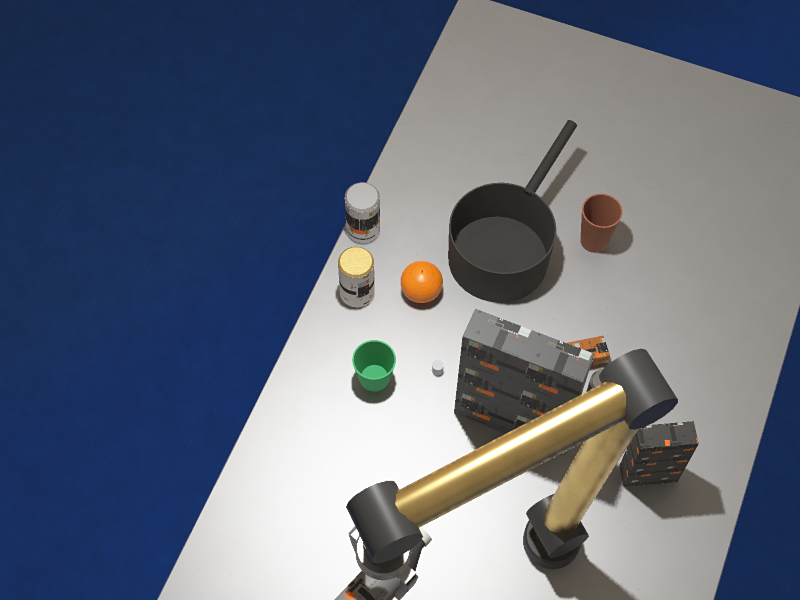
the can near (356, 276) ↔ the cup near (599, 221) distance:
1.7 feet
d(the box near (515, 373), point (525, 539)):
1.0 feet
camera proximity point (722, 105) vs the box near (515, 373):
The box near (515, 373)
